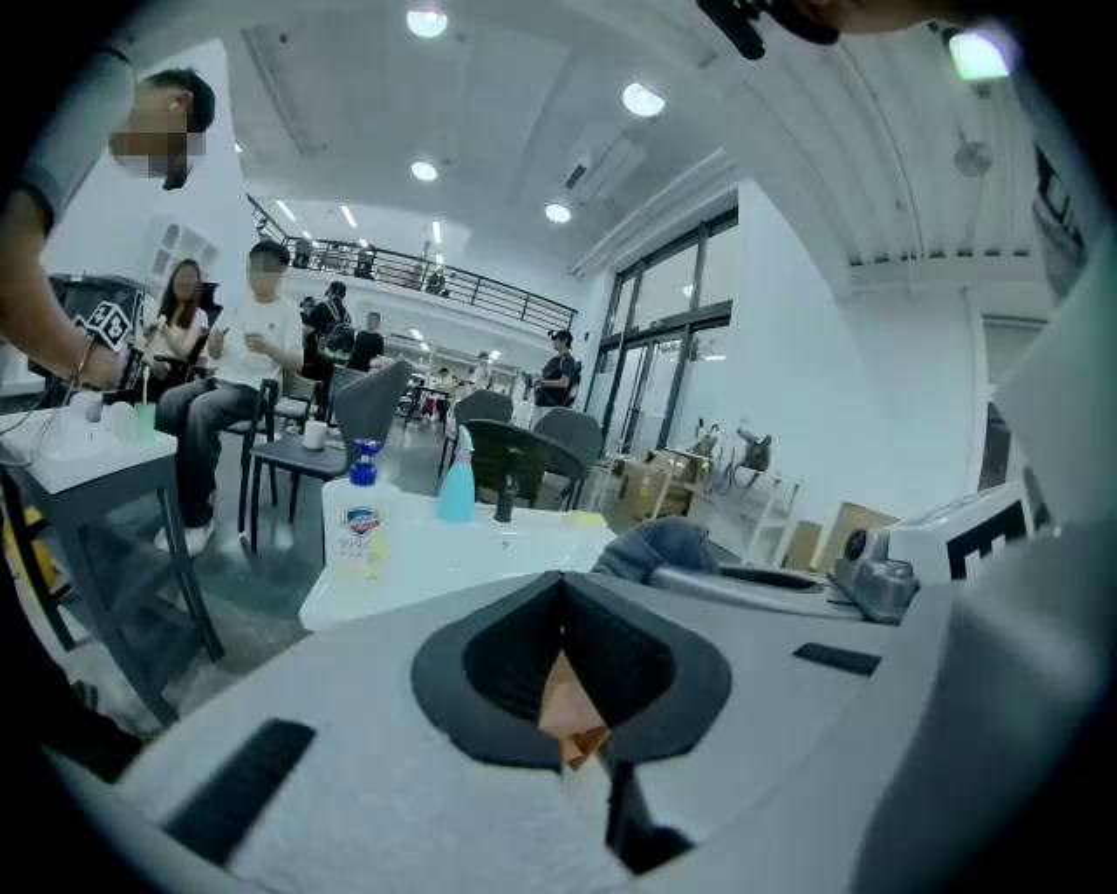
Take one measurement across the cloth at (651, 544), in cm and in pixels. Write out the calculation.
Real size ≈ 2.9 cm
Opposite edges: (649, 520), (655, 571)
Apparent size = √((655 - 649)² + (571 - 520)²) = 51 px
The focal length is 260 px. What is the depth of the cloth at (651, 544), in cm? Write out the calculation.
Distance from the camera = focal length · real size / apparent size = 260 · 2.9 / 51 = 14.8 cm
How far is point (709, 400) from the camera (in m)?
3.096
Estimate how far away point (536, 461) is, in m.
0.903
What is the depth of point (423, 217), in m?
4.058
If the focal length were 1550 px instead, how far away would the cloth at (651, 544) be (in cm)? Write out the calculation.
Distance from the camera = focal length · real size / apparent size = 1550 · 2.9 / 51 = 88.1 cm
